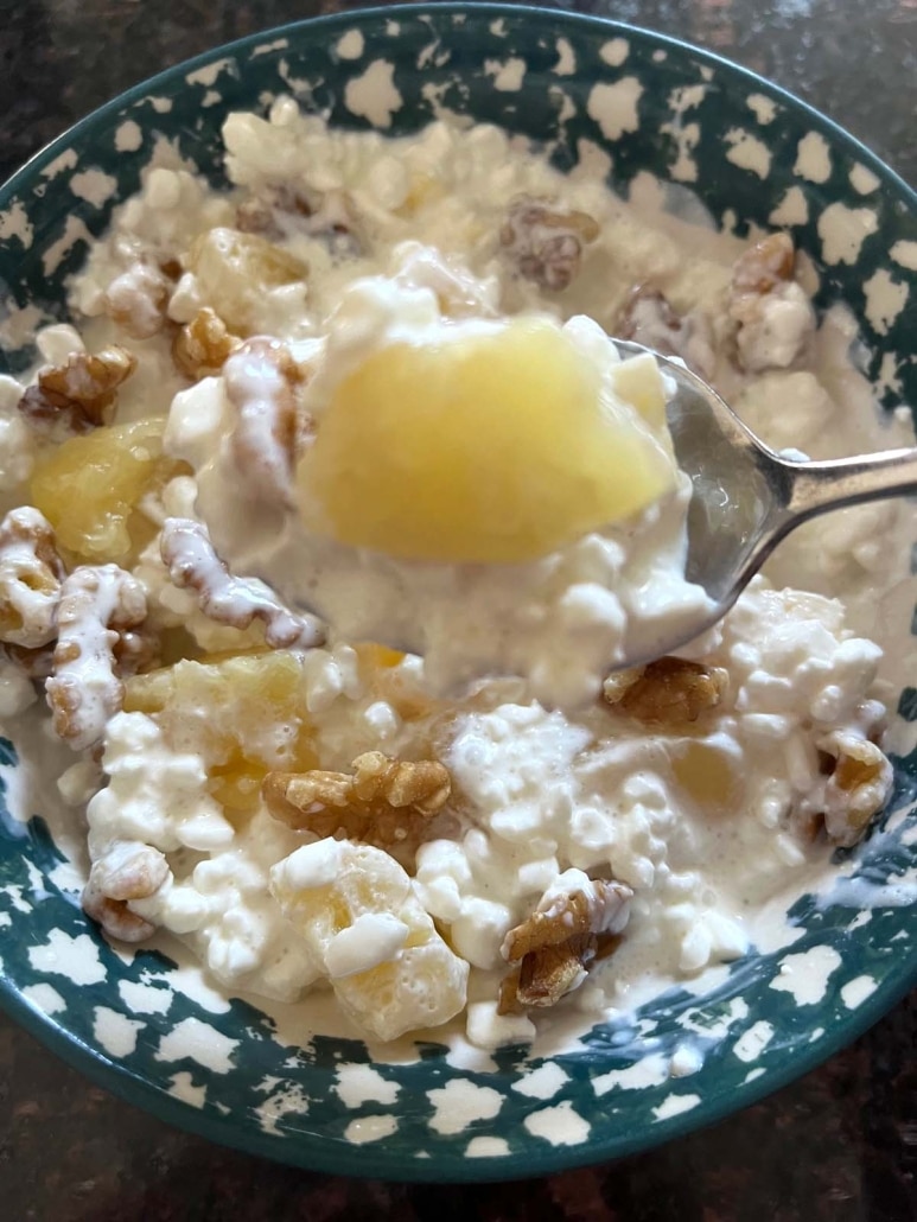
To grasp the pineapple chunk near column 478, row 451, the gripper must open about 2cm.
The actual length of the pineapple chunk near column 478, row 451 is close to 3cm.
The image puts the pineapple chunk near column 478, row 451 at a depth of 17cm.
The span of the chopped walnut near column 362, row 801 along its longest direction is 2cm.
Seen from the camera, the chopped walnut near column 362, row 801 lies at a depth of 20cm.
